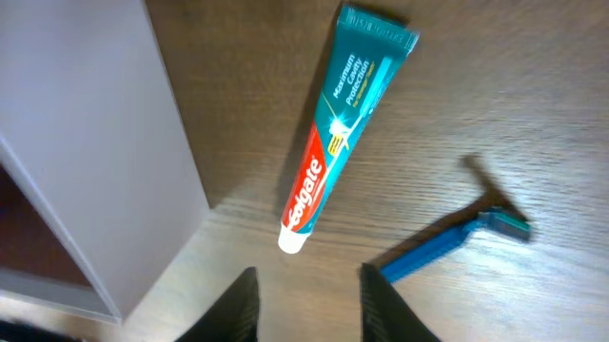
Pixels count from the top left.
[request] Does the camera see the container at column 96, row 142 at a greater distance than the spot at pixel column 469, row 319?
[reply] no
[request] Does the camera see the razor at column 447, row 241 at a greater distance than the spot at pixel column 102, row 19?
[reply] yes
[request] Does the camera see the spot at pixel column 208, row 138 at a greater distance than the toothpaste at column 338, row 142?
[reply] yes
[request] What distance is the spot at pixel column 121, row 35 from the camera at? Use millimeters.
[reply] 145
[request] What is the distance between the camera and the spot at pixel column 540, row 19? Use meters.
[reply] 0.12
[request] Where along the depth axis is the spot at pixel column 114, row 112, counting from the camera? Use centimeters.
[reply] 14
